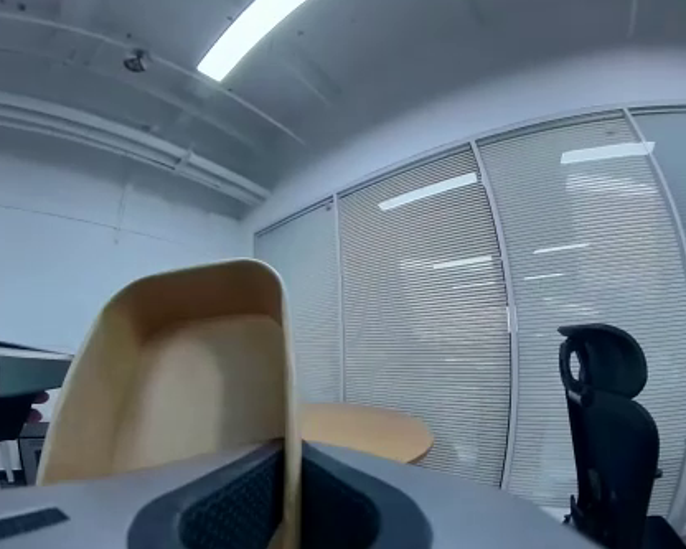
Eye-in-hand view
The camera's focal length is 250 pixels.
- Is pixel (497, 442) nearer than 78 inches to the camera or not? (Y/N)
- Y
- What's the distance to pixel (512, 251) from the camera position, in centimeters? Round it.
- Roughly 136 centimeters
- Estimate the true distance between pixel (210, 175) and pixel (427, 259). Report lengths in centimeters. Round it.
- Roughly 216 centimeters
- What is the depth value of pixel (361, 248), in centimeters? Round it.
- Roughly 193 centimeters
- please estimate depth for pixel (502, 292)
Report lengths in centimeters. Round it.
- Roughly 134 centimeters
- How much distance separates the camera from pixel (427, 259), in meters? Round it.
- Roughly 1.63 meters
